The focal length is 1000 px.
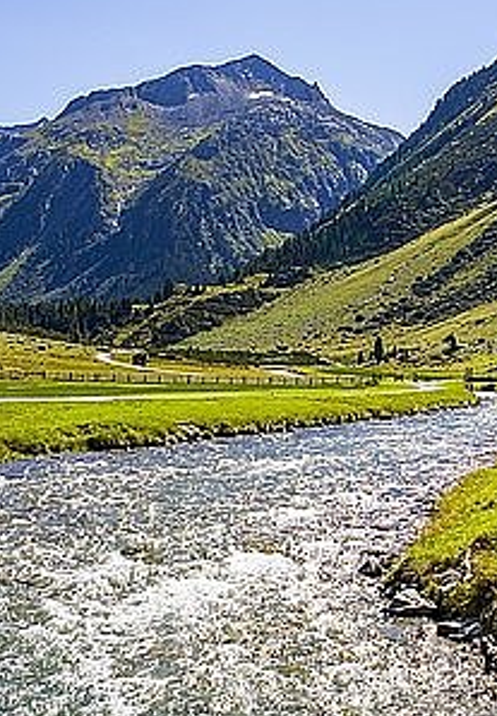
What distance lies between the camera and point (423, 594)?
33.5 meters

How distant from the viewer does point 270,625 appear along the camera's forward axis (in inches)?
1226

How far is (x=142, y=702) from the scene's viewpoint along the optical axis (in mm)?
24979

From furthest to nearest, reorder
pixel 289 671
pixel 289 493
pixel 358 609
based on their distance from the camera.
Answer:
pixel 289 493 → pixel 358 609 → pixel 289 671

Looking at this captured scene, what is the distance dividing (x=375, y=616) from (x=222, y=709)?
353 inches

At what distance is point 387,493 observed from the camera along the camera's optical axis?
56.3m

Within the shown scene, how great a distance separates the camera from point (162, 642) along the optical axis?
29.5 metres

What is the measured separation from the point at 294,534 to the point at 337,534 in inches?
76.6

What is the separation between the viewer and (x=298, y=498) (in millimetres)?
54383

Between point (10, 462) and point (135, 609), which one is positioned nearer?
point (135, 609)

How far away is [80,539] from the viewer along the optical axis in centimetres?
4405

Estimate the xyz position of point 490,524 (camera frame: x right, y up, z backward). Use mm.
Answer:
(8978, -6227, -36909)

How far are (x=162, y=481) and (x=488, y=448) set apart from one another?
2934cm

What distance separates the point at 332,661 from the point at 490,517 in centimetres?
1282

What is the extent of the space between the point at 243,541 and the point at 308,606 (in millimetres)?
10193

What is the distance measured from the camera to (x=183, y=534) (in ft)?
146

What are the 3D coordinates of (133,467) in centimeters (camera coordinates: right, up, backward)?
(-775, -745, -6760)

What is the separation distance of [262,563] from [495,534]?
9225 mm

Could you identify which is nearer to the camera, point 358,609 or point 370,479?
point 358,609

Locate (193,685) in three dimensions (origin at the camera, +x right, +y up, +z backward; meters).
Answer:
(-1.43, -8.55, -26.01)

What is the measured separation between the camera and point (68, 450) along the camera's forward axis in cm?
7695

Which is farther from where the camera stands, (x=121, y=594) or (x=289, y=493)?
(x=289, y=493)

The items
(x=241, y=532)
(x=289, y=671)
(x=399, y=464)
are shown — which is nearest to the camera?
(x=289, y=671)
